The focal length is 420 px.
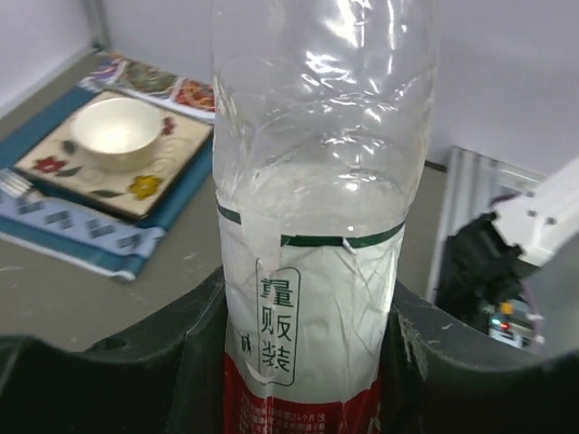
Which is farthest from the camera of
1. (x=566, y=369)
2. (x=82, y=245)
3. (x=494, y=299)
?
(x=82, y=245)

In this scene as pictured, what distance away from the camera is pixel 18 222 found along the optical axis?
21.87 inches

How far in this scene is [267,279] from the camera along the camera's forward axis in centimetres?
8.1

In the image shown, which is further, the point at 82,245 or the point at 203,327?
the point at 82,245

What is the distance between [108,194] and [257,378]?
0.553 m

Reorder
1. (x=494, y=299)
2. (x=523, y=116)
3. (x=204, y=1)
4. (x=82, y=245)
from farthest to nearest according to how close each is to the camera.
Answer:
(x=204, y=1), (x=523, y=116), (x=82, y=245), (x=494, y=299)

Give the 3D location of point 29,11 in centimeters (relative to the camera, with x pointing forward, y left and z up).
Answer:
(69.6, 42.9, 34.0)

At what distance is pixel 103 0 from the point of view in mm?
790

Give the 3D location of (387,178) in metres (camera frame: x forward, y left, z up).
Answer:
(0.082, -0.019, 0.008)

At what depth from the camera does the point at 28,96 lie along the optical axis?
0.717m

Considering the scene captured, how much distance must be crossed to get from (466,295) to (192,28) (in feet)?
2.103

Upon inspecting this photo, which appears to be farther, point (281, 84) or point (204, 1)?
point (204, 1)

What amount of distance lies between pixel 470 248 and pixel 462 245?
0.033 ft

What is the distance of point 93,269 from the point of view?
529 mm

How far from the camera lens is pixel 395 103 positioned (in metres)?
0.082

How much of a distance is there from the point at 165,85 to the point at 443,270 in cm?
56.6

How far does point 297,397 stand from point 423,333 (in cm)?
3.0

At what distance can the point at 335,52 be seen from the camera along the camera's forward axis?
77mm

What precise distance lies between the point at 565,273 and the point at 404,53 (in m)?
0.666

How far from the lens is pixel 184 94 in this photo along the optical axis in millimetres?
752

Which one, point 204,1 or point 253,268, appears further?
point 204,1

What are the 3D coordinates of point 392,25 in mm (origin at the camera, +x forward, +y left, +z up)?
(81, -20, 37)

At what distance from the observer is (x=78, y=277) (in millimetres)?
521
